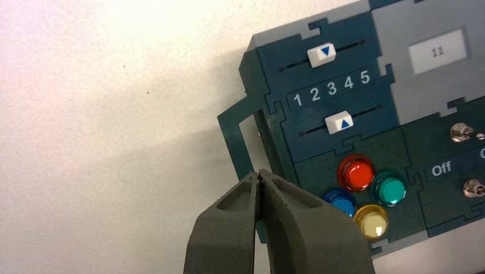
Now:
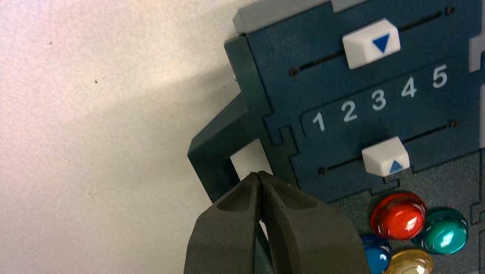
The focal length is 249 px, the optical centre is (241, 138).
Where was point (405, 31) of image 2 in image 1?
[340, 51]
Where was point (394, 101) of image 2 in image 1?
[341, 90]
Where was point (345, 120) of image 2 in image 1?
[313, 99]
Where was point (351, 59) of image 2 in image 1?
[312, 62]
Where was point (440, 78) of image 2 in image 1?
[365, 78]
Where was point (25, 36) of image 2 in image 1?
[108, 61]
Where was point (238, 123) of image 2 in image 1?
[249, 97]
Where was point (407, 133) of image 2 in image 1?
[352, 111]
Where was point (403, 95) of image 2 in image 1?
[345, 86]
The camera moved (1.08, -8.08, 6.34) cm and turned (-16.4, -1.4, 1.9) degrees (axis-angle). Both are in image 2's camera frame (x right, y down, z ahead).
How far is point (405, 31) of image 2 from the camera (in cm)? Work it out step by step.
Match in image 1: (340, 51)
Lens distortion: small
Corrected for the turn = (340, 51) rotated by (16.4, 1.4, -1.9) degrees = (359, -47)
Disparity in y = -47 − 31 = -78 px
Pixels from centre = -47 − 138 = -185 px
Depth = (focal length × move down − pixels from centre × move ahead) / disparity = (249 × (-8.08) − (-185) × 6.34) / (-78) = (-2011.92 − (-1172.9)) / (-78) = -839.02 / (-78) = 10.8 cm
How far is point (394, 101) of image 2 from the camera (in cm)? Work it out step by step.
Match in image 1: (341, 90)
Lens distortion: small
Corrected for the turn = (341, 90) rotated by (16.4, 1.4, -1.9) degrees = (356, 4)
Disparity in y = 4 − 101 = -97 px
Pixels from centre = 4 − 138 = -134 px
Depth = (focal length × move down − pixels from centre × move ahead) / disparity = (249 × (-8.08) − (-134) × 6.34) / (-97) = (-2011.92 − (-849.56)) / (-97) = -1162.36 / (-97) = 12.0 cm
